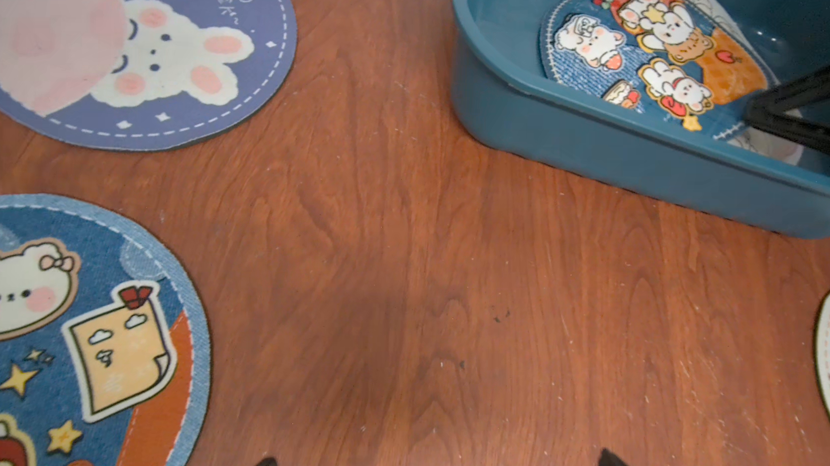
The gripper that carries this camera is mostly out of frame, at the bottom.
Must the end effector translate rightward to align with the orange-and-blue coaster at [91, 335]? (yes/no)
No.

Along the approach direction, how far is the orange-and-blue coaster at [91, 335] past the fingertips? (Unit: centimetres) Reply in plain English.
Still 6.7 cm.

